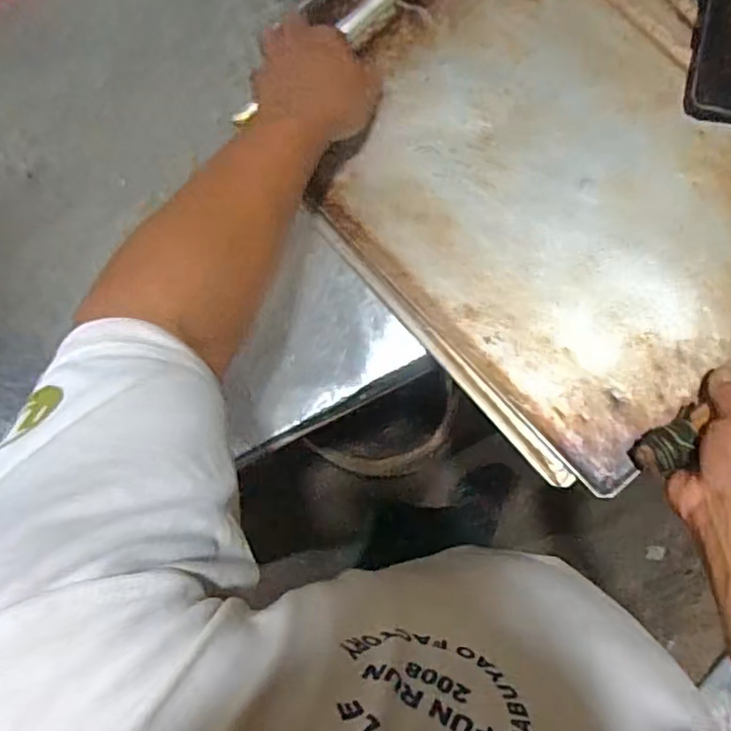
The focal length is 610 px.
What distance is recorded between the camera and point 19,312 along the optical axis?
632 mm

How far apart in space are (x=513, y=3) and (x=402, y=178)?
190 millimetres

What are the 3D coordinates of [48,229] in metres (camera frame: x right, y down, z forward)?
(-0.304, -0.130, 0.622)

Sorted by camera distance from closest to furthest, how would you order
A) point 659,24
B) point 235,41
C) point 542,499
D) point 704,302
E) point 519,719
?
1. point 519,719
2. point 704,302
3. point 659,24
4. point 235,41
5. point 542,499

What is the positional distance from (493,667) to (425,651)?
28mm

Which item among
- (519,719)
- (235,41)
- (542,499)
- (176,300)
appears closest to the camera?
(519,719)

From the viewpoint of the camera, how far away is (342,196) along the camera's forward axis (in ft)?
1.836

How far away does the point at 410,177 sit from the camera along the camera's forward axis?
55.6cm

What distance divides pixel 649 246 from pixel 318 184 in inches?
11.77

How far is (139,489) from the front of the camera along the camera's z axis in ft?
0.750

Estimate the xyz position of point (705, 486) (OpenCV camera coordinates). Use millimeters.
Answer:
(241, 86, 406)

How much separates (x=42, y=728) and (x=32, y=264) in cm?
57.5

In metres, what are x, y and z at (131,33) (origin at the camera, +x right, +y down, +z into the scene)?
(-0.225, -0.322, 0.632)

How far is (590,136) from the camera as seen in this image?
1.753 ft

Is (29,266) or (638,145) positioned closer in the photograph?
(638,145)

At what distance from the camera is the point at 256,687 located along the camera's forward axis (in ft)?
0.559

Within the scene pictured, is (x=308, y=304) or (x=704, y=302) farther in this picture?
(x=308, y=304)

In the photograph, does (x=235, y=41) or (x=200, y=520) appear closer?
(x=200, y=520)

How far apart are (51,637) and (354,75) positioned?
1.512 ft

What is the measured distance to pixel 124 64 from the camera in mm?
626

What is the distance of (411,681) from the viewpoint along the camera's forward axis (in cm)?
20.3

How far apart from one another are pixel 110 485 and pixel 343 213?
1.269 ft

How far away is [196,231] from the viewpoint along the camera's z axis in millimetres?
387
